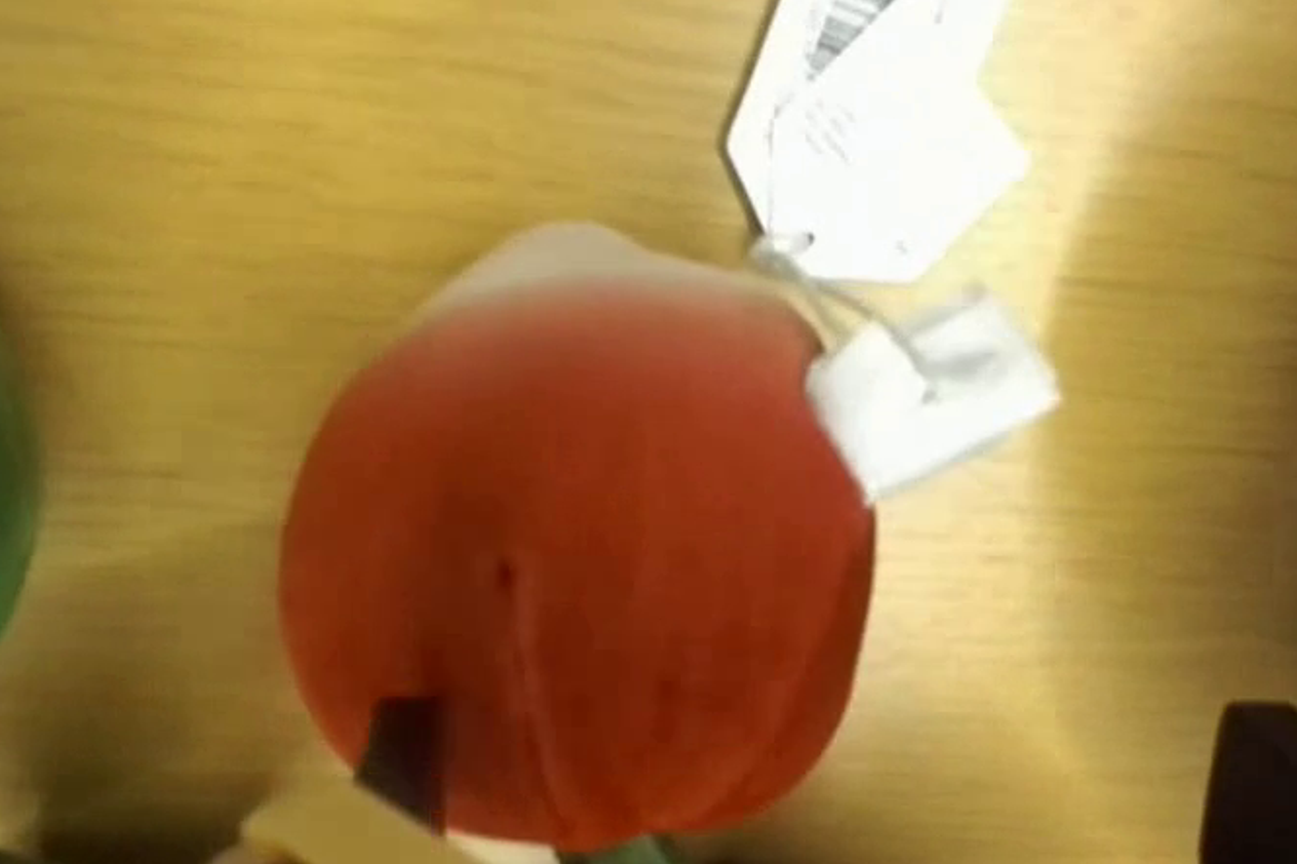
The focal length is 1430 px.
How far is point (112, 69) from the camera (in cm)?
19.5
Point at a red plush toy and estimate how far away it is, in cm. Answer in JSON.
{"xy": [578, 552], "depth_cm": 15.5}
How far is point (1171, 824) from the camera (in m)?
0.268
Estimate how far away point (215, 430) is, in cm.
21.4
